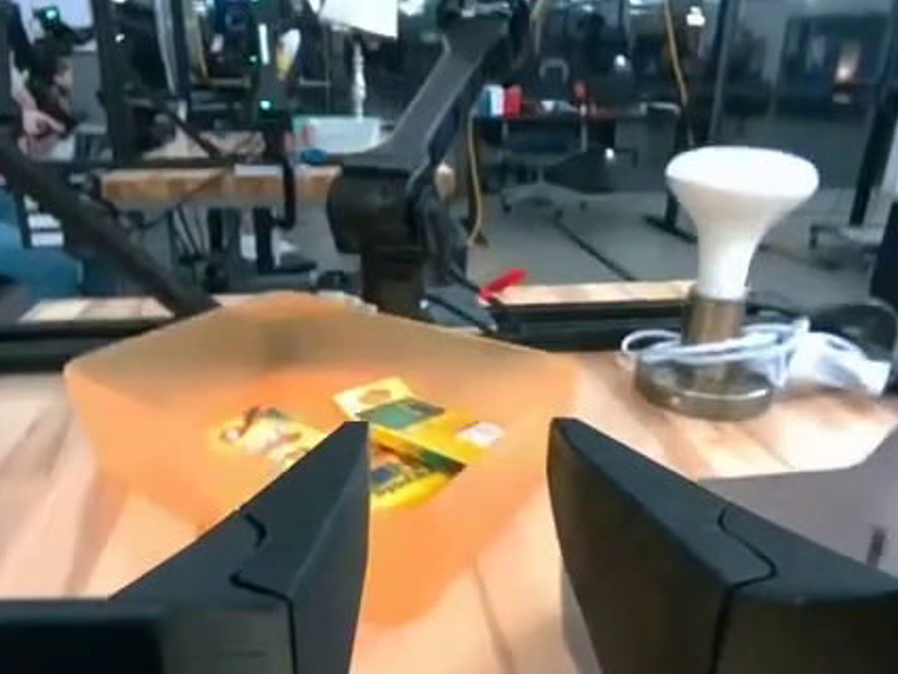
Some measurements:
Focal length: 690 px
- how far left-right is the orange tray at pixel x=159, y=462 relative to the hand
(Unit: centimeters) Positive means right.
= -14.2
- What's the range from the camera to the orange tray at pixel x=159, y=462? (Unit: centimeters)
= 36.3
